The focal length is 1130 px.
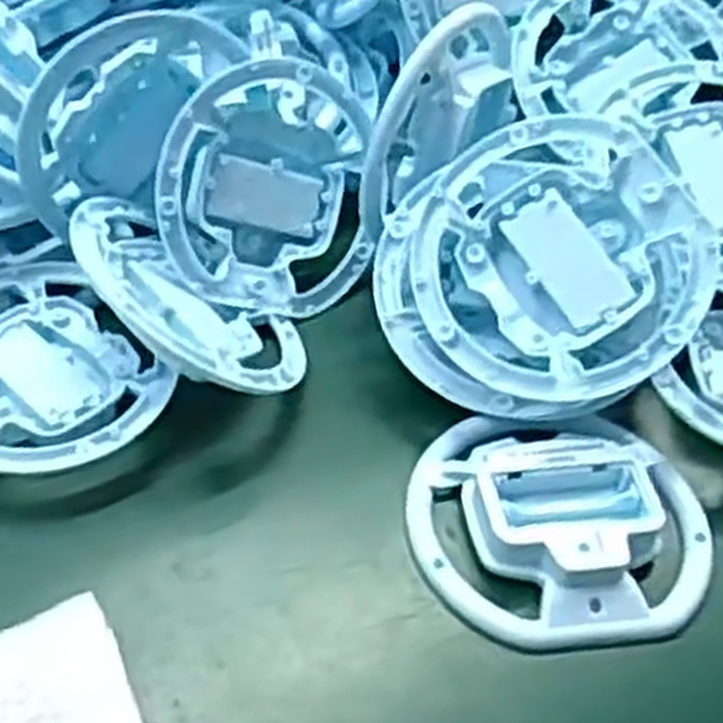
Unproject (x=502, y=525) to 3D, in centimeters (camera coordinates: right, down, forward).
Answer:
(4.8, 5.7, 39.7)

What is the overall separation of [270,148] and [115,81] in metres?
0.070

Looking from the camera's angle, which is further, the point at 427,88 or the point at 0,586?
the point at 427,88

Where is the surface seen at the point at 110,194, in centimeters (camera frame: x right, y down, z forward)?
(-10.5, -7.0, 46.5)

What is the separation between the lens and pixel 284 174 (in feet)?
1.555

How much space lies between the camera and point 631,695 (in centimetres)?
37.9

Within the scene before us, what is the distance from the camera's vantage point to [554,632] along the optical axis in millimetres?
386

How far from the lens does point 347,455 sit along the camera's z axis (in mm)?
444

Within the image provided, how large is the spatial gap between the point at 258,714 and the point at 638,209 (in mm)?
229

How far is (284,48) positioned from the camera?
51.5cm

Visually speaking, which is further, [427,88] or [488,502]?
[427,88]

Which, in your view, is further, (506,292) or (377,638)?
(506,292)

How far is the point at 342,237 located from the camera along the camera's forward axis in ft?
1.616

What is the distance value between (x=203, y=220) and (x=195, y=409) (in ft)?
0.257

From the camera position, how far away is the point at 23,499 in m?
0.421

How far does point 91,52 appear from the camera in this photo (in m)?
0.426

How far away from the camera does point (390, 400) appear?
47.0cm

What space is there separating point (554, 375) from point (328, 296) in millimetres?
112

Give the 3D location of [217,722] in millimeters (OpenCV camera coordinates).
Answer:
(-45, 113, 353)

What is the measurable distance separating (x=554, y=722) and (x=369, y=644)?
0.206ft

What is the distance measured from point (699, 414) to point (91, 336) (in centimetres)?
23.8
